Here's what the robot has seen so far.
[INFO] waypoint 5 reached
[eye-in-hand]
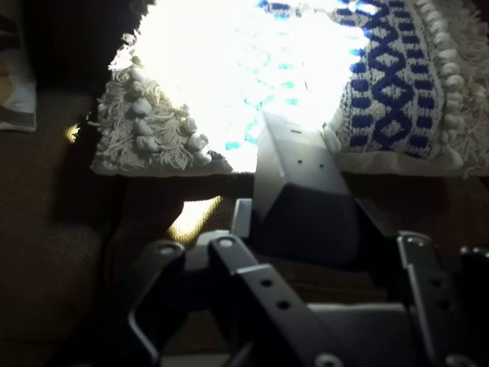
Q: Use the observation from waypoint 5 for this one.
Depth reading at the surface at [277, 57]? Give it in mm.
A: 384 millimetres.
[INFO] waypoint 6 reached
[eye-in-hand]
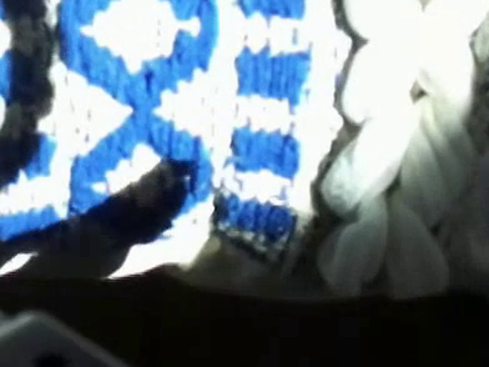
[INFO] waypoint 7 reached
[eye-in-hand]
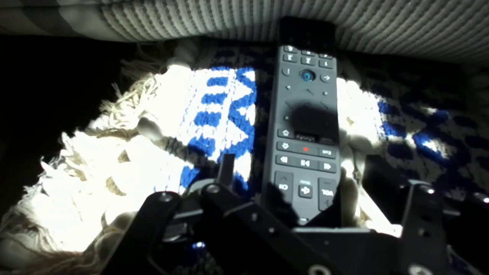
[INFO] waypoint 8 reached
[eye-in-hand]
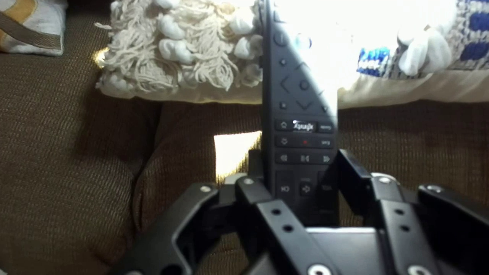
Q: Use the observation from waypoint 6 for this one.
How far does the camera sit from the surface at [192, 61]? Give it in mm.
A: 216 millimetres.
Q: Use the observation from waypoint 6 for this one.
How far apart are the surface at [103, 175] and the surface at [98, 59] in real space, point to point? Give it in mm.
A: 28 millimetres.
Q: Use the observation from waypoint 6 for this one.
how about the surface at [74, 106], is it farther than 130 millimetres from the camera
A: Yes.
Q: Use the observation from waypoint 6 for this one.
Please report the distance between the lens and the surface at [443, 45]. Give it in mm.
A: 224 millimetres.
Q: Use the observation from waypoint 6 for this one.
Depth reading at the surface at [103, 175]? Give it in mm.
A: 218 millimetres.
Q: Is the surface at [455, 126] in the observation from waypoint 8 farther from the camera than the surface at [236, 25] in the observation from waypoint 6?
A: Yes.
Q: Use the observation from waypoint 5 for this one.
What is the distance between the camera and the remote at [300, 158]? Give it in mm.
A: 179 millimetres.
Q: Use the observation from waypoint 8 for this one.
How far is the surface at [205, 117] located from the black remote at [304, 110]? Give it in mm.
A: 177 millimetres.
